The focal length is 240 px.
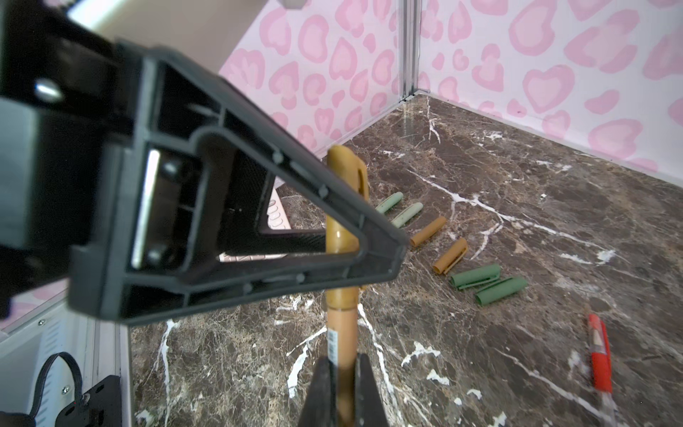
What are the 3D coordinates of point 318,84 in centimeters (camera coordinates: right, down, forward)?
(-4.3, -25.6, 50.7)

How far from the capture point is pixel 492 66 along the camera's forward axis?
0.458 meters

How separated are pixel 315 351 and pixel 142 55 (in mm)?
297

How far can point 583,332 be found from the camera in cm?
24.5

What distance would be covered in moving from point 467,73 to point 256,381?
630mm

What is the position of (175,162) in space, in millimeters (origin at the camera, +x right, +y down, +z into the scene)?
(-42, -12, 62)

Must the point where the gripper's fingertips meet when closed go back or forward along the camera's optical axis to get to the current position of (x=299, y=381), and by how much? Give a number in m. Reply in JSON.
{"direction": "forward", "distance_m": 0.177}

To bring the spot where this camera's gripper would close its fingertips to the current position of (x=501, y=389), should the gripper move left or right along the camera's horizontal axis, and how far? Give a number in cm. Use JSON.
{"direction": "right", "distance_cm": 15.4}

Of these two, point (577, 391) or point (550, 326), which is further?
point (550, 326)

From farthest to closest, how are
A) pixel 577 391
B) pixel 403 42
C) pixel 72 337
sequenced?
pixel 403 42 → pixel 72 337 → pixel 577 391

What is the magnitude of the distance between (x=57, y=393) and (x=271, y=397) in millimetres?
299

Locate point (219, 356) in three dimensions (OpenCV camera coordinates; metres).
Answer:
(-0.152, 0.170, 0.307)

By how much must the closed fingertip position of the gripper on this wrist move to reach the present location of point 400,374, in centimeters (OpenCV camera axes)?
(6.2, 10.9, 16.1)

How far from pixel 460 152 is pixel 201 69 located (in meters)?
0.460

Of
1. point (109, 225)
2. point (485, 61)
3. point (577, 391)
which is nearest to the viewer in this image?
point (109, 225)

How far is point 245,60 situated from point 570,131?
571mm

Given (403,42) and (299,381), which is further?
(403,42)

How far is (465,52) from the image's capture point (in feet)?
1.598

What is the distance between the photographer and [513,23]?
1.312 ft

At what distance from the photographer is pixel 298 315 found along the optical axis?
1.040 feet

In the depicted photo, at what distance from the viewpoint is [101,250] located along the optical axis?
63 mm

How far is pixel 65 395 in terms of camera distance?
0.309m

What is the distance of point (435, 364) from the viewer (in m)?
0.255

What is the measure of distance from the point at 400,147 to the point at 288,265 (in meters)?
0.446

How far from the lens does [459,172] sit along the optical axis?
406mm

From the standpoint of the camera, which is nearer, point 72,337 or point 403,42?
point 72,337

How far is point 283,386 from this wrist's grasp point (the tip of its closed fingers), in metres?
0.232
